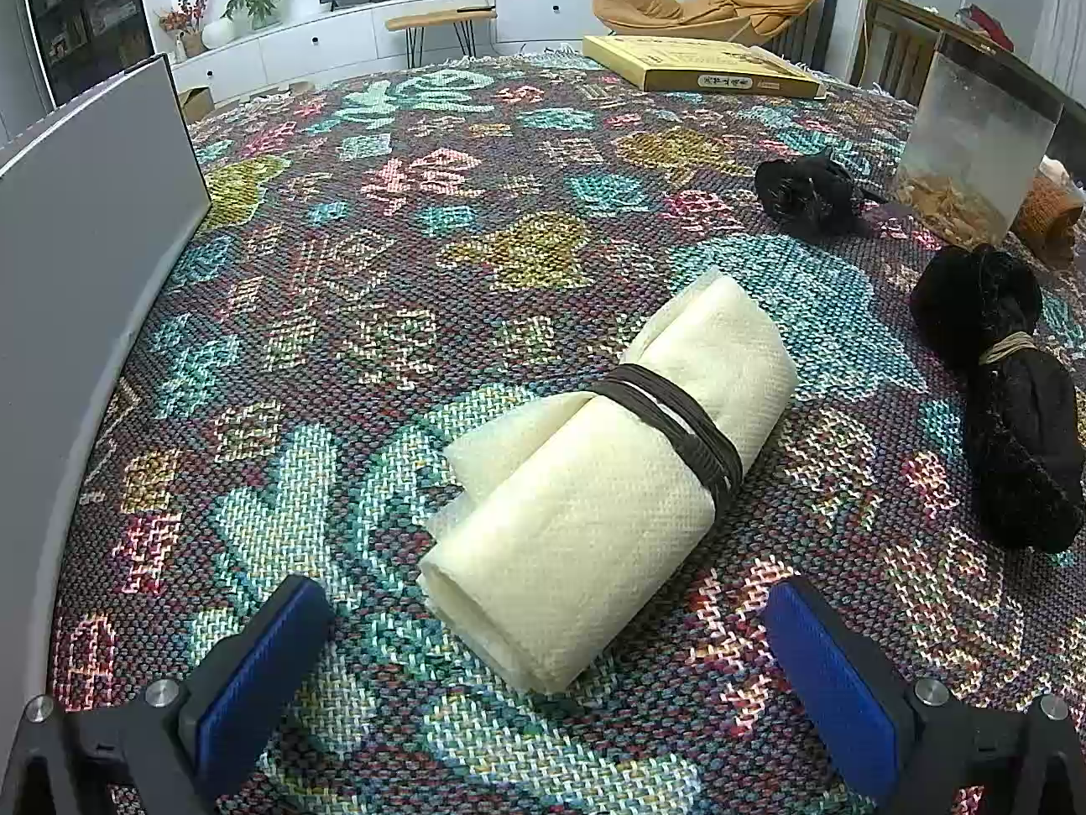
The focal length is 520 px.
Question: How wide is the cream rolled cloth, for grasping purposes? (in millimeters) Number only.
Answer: 43

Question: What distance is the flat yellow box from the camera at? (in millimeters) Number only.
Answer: 308

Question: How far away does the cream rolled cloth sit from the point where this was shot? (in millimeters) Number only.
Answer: 92

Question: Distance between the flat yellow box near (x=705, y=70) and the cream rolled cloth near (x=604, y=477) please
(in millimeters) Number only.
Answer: 373

